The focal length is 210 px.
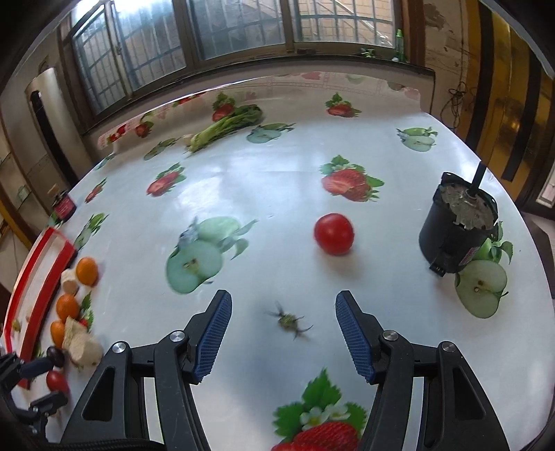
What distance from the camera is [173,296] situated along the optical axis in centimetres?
16.5

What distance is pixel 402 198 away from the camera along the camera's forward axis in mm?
205

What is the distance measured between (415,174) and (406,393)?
0.859ft

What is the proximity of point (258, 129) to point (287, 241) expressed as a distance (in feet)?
0.91

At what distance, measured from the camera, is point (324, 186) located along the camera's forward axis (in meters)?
0.23

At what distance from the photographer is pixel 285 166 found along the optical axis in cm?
26.5

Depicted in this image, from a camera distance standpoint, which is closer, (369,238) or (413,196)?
(369,238)

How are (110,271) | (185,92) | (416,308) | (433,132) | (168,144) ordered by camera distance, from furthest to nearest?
1. (185,92)
2. (168,144)
3. (433,132)
4. (110,271)
5. (416,308)

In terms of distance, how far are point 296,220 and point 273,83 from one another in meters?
0.37

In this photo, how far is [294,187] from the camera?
0.768ft

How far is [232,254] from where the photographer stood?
0.19m

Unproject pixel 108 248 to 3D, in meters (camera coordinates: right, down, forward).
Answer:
(-0.236, 0.012, 0.216)

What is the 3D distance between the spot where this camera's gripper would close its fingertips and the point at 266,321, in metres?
0.03

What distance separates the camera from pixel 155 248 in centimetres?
20.3

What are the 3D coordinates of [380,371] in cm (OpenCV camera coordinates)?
(3.5, 4.7, 6.0)

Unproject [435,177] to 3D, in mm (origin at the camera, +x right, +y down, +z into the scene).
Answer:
(197, -80, 216)

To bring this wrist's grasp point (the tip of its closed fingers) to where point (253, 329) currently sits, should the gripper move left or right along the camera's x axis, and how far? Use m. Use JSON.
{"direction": "left", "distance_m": 0.022}

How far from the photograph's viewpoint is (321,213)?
203mm

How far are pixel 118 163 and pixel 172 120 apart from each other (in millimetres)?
188

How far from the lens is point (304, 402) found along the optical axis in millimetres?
105

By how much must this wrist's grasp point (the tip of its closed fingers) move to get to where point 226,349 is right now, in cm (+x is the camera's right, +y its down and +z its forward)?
(-4.1, 4.2, 0.4)

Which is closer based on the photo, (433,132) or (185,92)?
(433,132)

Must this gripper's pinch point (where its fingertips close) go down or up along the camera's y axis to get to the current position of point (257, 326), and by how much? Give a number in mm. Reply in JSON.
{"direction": "down", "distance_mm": 26}

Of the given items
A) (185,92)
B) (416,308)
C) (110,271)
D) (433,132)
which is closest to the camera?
(416,308)

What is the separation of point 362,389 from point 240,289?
0.12 metres

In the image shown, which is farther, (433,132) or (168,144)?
(168,144)
